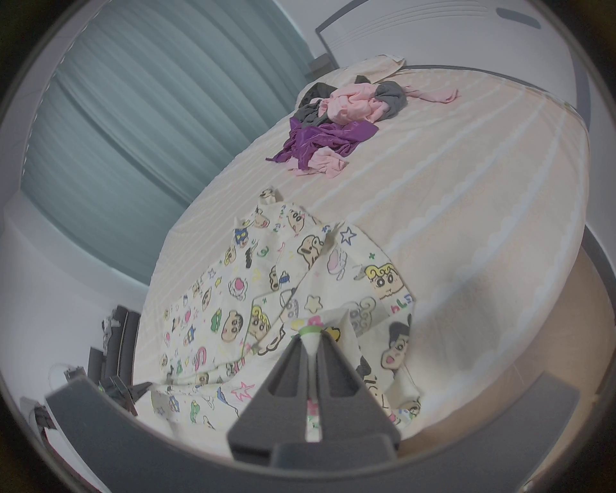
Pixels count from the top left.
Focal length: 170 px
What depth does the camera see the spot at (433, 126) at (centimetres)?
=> Maybe 23.8 centimetres.
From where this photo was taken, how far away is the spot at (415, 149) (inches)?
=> I'd say 9.3 inches.
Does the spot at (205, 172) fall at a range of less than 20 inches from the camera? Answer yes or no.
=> No
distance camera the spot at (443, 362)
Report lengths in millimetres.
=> The depth is 101 millimetres.
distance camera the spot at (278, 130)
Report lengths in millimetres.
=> About 801 millimetres.
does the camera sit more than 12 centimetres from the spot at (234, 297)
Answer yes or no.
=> Yes
